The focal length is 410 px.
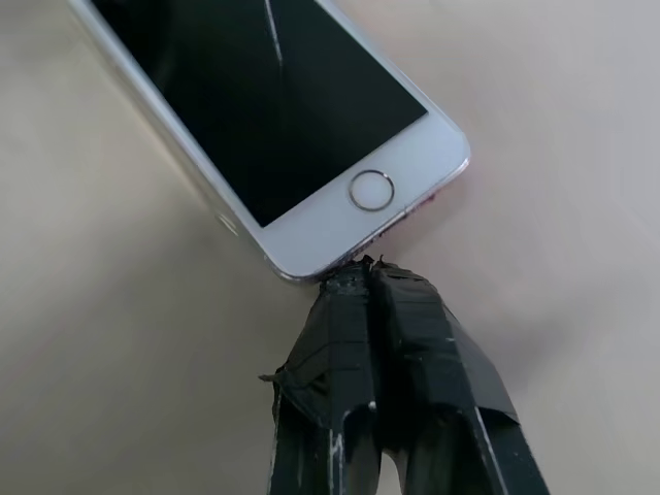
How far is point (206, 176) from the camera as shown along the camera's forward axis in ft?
0.314

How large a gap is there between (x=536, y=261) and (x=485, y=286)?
16mm

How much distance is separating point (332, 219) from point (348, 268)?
13mm

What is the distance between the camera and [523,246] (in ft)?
0.338

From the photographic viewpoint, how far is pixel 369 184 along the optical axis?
0.095 m

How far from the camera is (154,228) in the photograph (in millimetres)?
101

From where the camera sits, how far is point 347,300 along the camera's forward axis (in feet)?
0.236

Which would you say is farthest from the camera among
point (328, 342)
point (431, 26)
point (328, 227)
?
point (431, 26)

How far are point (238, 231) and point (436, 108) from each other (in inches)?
2.27

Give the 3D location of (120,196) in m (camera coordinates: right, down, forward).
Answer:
(-0.052, -0.013, 0.104)

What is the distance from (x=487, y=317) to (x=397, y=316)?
0.041m

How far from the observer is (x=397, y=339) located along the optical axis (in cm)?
6.4

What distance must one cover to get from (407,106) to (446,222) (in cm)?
3.0

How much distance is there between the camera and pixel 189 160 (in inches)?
3.92

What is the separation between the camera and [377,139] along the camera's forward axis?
0.098 meters

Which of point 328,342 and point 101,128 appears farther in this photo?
point 101,128

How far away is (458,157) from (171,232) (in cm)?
7.2

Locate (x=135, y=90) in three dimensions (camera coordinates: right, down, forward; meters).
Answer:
(-0.049, -0.041, 0.105)

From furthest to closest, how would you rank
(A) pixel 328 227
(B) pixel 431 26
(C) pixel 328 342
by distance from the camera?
(B) pixel 431 26, (A) pixel 328 227, (C) pixel 328 342

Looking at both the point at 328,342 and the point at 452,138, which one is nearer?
the point at 328,342

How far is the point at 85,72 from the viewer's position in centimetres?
11.0

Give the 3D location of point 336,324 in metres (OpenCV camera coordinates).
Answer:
(0.002, 0.013, 0.066)

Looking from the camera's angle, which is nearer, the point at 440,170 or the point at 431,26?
the point at 440,170
